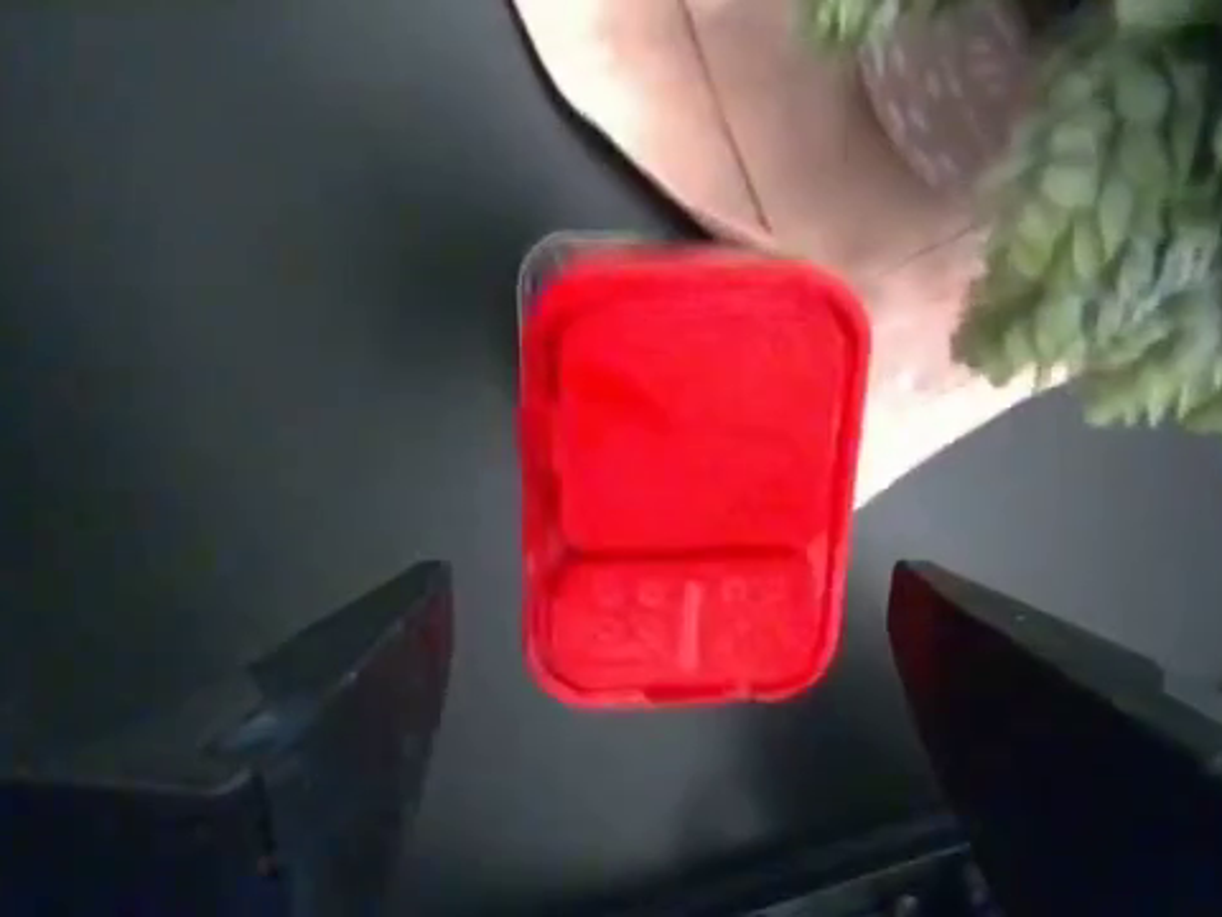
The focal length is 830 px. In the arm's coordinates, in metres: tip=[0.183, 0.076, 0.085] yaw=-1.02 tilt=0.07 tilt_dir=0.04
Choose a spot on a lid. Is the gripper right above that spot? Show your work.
Lid: at (696, 352)
Spot straight below the gripper: (679, 576)
Error right in the image ~ 0.001 m
Error up in the image ~ 0.032 m
Image right, in the arm's axes = (cos(yaw), sin(yaw)) = (cos(-1.02), sin(-1.02)) = (0.523, -0.852)
Image up, in the arm's axes = (-sin(yaw), cos(yaw)) = (0.852, 0.523)
Move = error right * image right + error up * image up = 0.001 * (0.523, -0.852) + 0.032 * (0.852, 0.523) = (0.028, 0.016) m
Goal = tip + move = (0.183, 0.076) + (0.028, 0.016) = (0.211, 0.092) m
Length of the move = sqrt(0.028**2 + 0.016**2) = 0.032 m
Lined up (within 0.02 m)? 0.032 >= 0.02, so no
